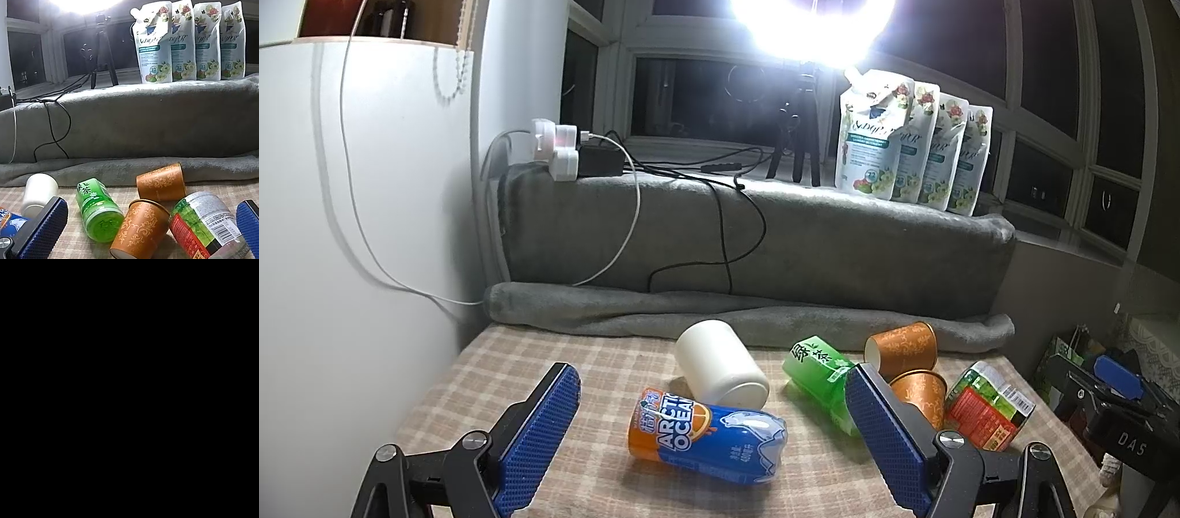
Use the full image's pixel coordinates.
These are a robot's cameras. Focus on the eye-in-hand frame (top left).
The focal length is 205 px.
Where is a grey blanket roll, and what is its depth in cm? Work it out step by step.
Position in the image: (129, 168)
Opposite edges: (127, 158), (129, 186)
Span in pixels = sqrt((129 - 127)**2 + (186 - 158)**2) = 28 px
True span ~ 6.1 cm
Distance from the camera = focal length * true span / span in pixels = 205 * 6.1 / 28 = 44.7 cm
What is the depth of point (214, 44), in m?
0.47
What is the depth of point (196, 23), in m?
0.46
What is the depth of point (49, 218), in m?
0.09
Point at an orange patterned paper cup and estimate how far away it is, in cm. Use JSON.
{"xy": [139, 237], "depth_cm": 24.3}
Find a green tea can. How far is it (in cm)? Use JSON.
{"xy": [99, 213], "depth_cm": 27.6}
